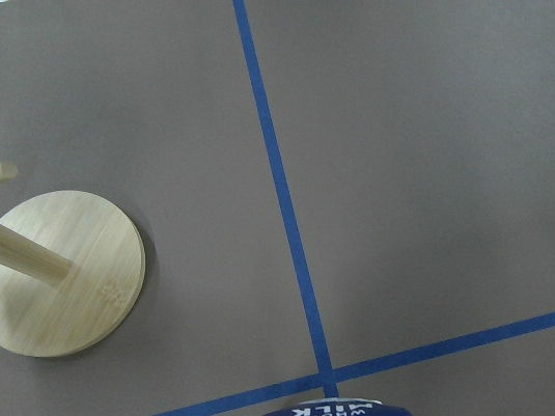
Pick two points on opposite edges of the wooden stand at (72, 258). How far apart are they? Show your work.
True size ~ 12.4 cm
Endpoints: (72, 191), (72, 352)
Apparent size = 352 - 191 = 161 px
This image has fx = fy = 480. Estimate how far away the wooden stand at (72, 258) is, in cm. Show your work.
Distance = focal length * true size / apparent size = 480 * 12.4 / 161 = 37.0 cm
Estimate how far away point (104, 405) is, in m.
0.344
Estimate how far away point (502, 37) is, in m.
0.434
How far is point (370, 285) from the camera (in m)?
0.369
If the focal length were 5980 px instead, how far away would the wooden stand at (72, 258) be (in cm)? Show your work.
Distance = focal length * true size / apparent size = 5980 * 12.4 / 161 = 460.6 cm
